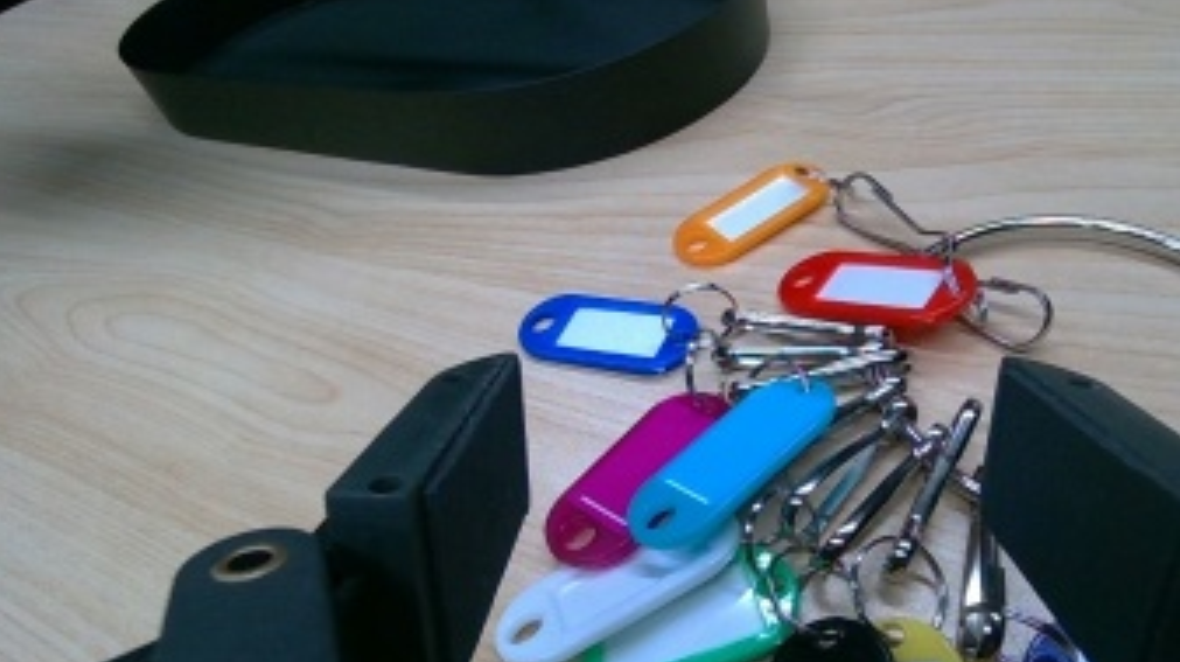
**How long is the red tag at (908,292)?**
0.046 meters

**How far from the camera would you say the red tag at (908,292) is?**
0.167 meters

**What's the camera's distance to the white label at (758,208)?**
0.208 meters

